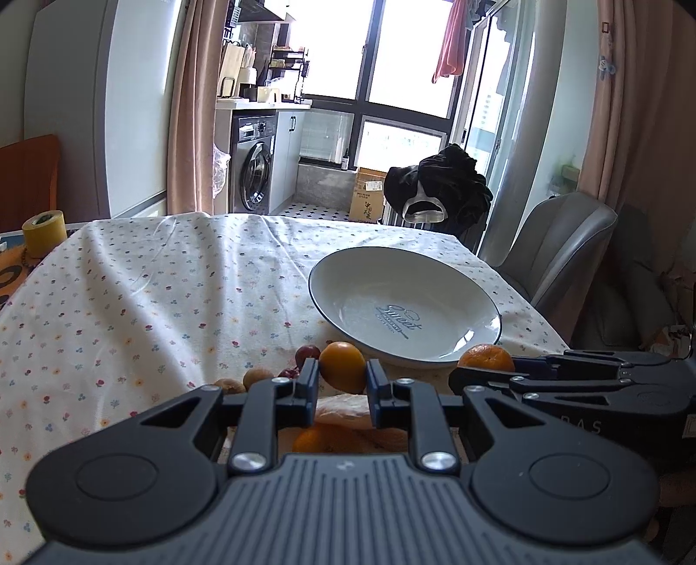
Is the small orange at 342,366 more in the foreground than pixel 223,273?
yep
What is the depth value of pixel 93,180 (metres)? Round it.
0.72
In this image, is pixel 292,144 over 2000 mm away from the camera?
yep
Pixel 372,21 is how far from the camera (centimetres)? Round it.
201
